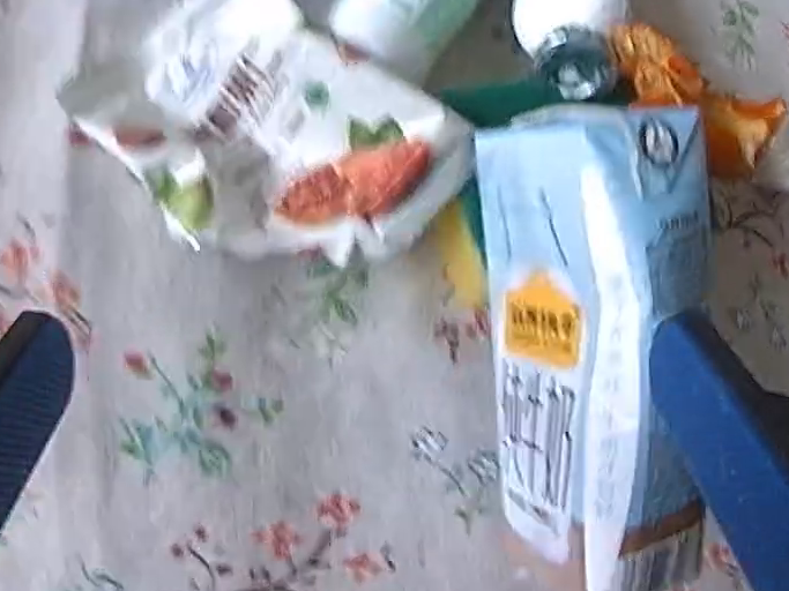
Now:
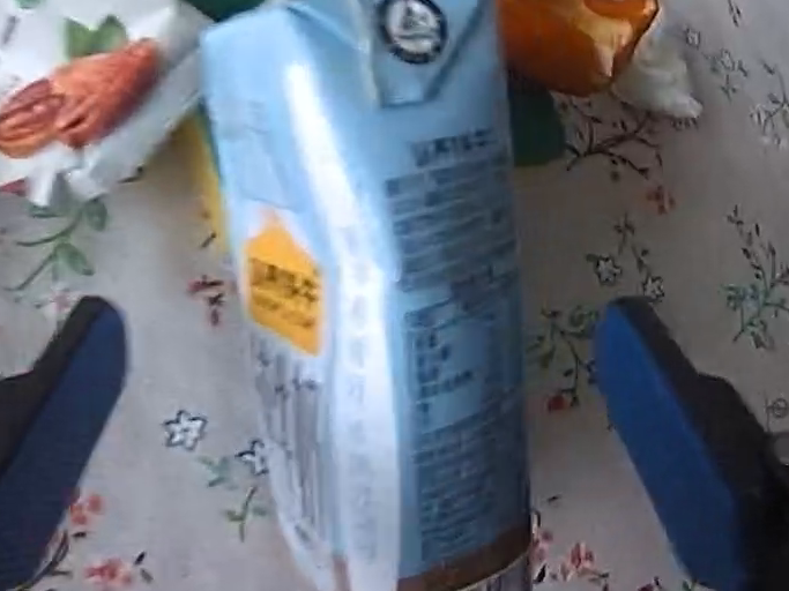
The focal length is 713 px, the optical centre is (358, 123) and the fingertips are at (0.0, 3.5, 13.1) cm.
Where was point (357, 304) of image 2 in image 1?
[616, 328]
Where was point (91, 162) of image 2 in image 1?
[381, 232]
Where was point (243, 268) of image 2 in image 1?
[501, 312]
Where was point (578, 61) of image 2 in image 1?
[728, 155]
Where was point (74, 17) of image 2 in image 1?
[357, 116]
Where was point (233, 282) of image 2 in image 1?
[483, 325]
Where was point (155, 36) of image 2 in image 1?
[428, 135]
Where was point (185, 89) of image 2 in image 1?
[453, 178]
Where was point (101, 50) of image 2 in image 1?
[380, 144]
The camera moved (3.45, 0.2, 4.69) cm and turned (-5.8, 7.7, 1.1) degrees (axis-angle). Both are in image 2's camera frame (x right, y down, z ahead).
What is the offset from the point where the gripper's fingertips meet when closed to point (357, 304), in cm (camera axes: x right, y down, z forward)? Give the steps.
Same point in image 1: (616, 328)
Lens distortion: too large to triangulate
Depth by eye ≈ 9.4 cm
Right of the camera = (x − centre x) × depth / focal length = (357 − 358) × 9.4 / 713 = 0.0 cm
Down from the camera = (y − centre y) × depth / focal length = (304 − 123) × 9.4 / 713 = 2.4 cm
Offset = (right, down, depth) − fingertips = (0.0, 2.4, 9.4) − (0.0, 3.5, 13.1) = (0.0, -1.1, -3.7) cm
Is that point where the fingertips would close? no
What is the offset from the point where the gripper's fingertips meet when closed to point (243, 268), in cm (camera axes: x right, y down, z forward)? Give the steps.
Same point in image 1: (501, 312)
Lens distortion: small
With the camera's turn undone = (501, 312) rotated by (5.8, -7.7, -1.1) degrees = (404, 232)
Disparity in x = 404 − 243 = 161 px
Pixels from centre = 404 − 358 = 46 px
Depth = (focal length × move right − pixels from centre × move ahead) / disparity = (713 × 3.45 − 46 × 4.69) / 161 = (2459.85 − 215.74) / 161 = 2244.11 / 161 = 13.9 cm
Right of the camera = (x − centre x) × depth / focal length = (243 − 358) × 13.9 / 713 = -2.2 cm
Down from the camera = (y − centre y) × depth / focal length = (268 − 123) × 13.9 / 713 = 2.8 cm
Offset = (right, down, depth) − fingertips = (-2.2, 2.8, 13.9) − (0.0, 3.5, 13.1) = (-2.2, -0.7, 0.8) cm
Is that point where the fingertips would close? maybe
